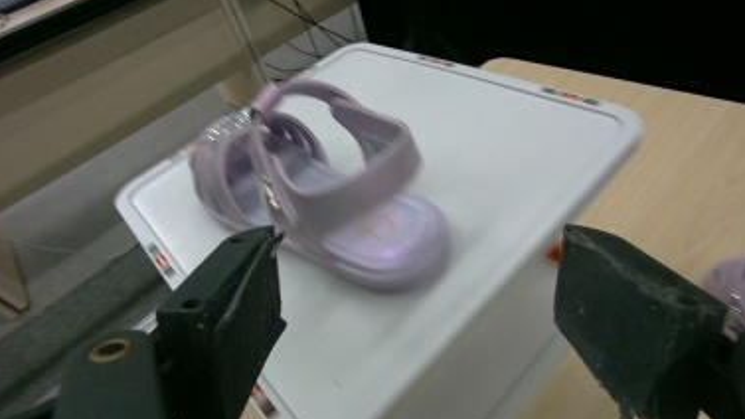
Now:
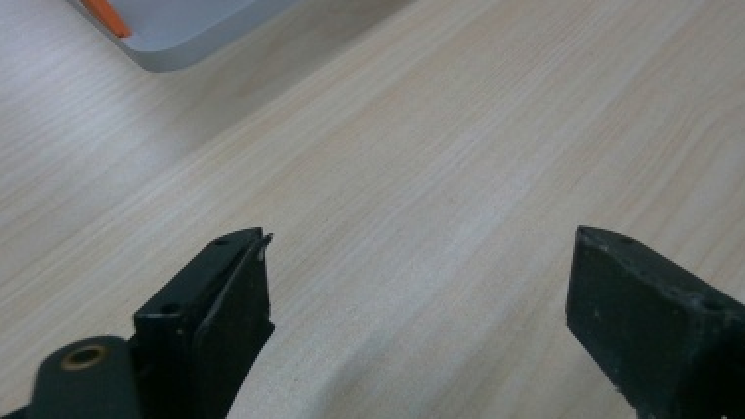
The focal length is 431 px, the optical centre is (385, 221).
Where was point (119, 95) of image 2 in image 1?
out of view
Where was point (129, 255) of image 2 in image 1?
out of view
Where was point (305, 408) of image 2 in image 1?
out of view
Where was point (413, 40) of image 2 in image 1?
out of view
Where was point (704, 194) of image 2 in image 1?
out of view
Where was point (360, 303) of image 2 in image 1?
out of view
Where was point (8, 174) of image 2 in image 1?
out of view
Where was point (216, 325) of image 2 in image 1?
on the gripper
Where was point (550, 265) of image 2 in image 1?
out of view
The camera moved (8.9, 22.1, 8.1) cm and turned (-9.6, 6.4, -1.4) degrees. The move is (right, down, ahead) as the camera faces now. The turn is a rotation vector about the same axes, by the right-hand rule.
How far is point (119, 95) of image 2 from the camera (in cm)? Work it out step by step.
In image 1: out of view, so can't triangulate
Estimated depth ≈ 21.2 cm
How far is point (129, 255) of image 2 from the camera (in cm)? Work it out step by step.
In image 1: out of view, so can't triangulate
Estimated depth ≈ 15.9 cm
